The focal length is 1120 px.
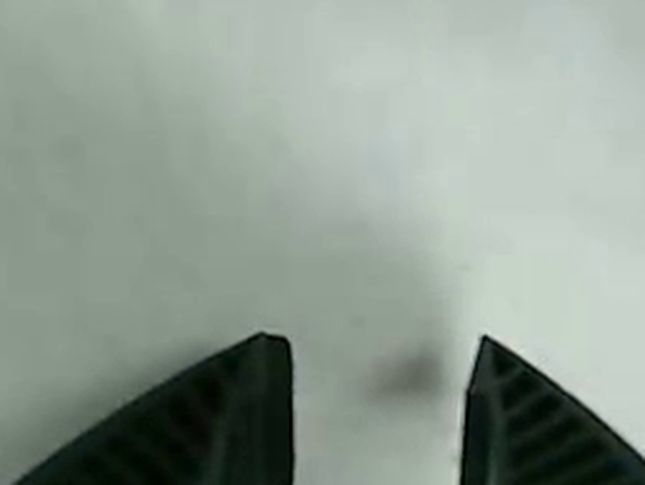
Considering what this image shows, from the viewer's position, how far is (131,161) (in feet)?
0.41

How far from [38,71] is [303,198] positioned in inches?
1.27

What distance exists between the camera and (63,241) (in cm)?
12.7

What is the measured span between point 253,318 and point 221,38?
0.03m

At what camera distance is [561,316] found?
132 mm

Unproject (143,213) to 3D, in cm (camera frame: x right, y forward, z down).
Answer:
(-2.0, 12.7, -0.3)

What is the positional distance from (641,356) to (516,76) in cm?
3.6

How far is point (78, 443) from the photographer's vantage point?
0.11 metres

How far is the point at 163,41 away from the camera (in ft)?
0.41

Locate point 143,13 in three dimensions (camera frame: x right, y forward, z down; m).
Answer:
(-0.020, 0.124, -0.025)

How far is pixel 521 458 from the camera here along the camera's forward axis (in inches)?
4.21

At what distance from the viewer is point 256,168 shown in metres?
0.13

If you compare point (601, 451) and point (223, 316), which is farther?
point (223, 316)

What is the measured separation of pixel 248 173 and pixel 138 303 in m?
0.02

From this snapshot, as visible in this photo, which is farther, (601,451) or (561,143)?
(561,143)

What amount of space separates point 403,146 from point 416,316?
0.02 meters

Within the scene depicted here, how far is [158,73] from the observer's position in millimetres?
125

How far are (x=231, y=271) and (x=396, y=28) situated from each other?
0.03m

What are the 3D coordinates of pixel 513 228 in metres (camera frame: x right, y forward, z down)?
(0.022, 0.130, -0.002)

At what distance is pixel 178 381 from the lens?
0.12 meters
